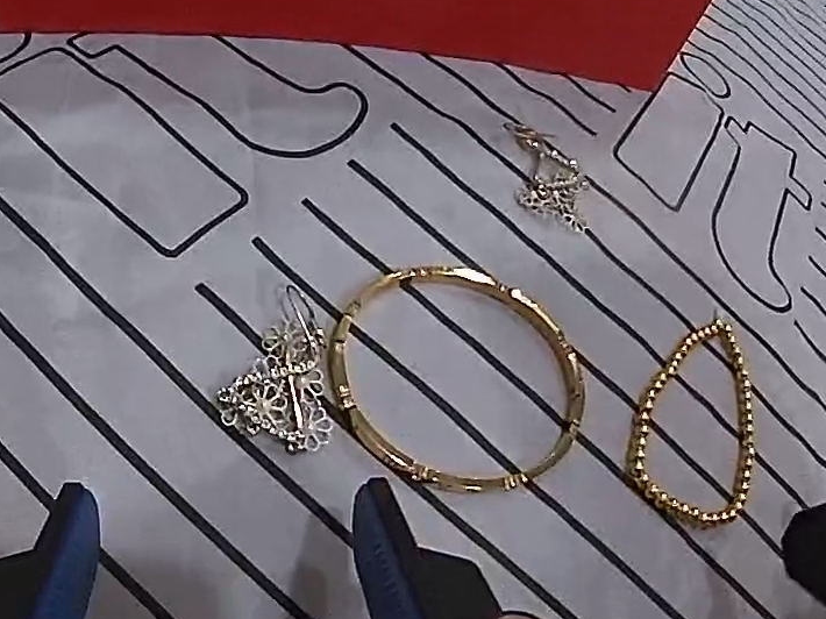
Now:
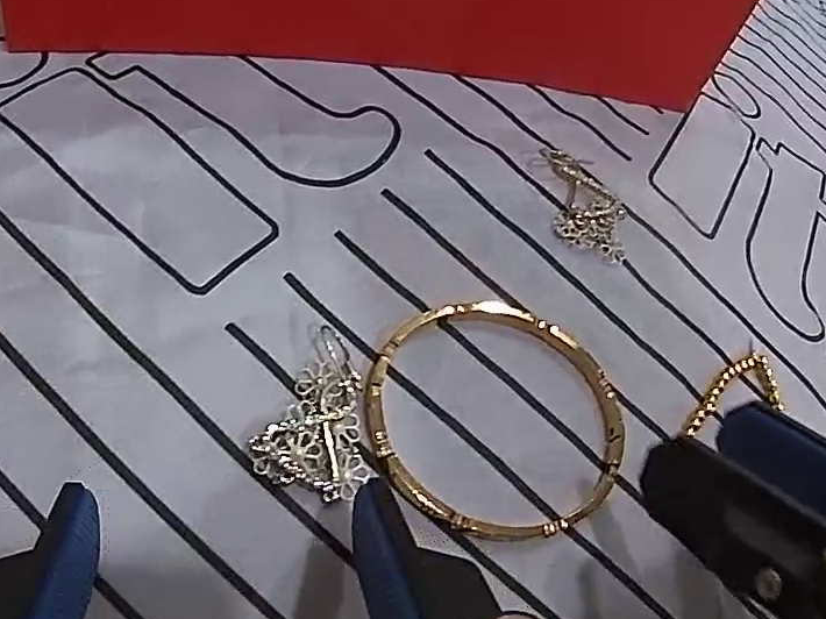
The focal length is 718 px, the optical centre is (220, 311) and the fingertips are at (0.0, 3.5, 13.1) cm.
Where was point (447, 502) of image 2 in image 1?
[408, 453]
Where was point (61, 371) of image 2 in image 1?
[42, 331]
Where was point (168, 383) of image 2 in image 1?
[141, 340]
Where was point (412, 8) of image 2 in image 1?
out of view
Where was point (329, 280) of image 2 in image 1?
[296, 244]
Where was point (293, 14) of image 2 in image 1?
out of view
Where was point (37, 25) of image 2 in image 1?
[21, 7]
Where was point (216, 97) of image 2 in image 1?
[192, 74]
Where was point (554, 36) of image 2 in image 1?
[523, 17]
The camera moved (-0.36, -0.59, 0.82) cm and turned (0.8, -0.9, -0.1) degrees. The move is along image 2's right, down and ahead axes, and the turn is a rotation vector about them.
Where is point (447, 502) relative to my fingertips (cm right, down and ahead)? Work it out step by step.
Match in image 1: (408, 453)
Lens distortion: too large to triangulate
Depth ≈ 13.6 cm
Right of the camera ≈ 4.6 cm
Down from the camera ≈ 3.8 cm
From the fingertips = (right, down, depth) - fingertips = (4.6, 3.8, 13.6) - (0.0, 3.5, 13.1) = (4.6, 0.3, 0.5) cm
Is that point where the fingertips would close? maybe
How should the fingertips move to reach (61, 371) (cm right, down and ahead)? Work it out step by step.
Match in image 1: (42, 331)
Lens distortion: small
Corrected for the turn = (42, 331) rotated by (-0.8, 0.9, 0.1) degrees = (54, 341)
Parallax in y = 341 - 371 = -30 px
Pixels from centre = 341 - 311 = 30 px
Depth = (focal length * move down - pixels from centre * move ahead) / parallax = (718 * (-0.59) - 30 * 0.82) / (-30) = (-423.62 - 24.6) / (-30) = -448.22 / (-30) = 14.9 cm
Right of the camera = (x - centre x) * depth / focal length = (61 - 220) * 14.9 / 718 = -3.3 cm
Down from the camera = (y - centre y) * depth / focal length = (371 - 311) * 14.9 / 718 = 1.2 cm
From the fingertips = (right, down, depth) - fingertips = (-3.3, 1.2, 14.9) - (0.0, 3.5, 13.1) = (-3.3, -2.3, 1.8) cm
Is that point where the fingertips would close? no
